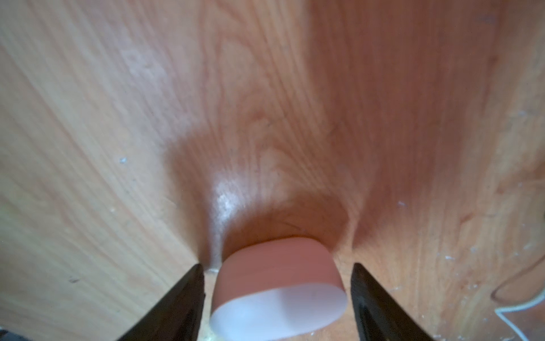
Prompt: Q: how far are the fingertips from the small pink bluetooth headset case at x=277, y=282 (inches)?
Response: 1.0 inches

